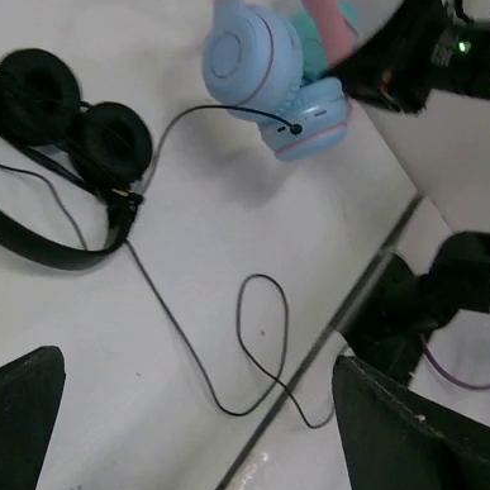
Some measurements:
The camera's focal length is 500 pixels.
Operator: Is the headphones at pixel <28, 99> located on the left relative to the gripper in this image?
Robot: yes
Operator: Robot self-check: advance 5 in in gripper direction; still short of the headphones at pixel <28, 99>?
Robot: yes
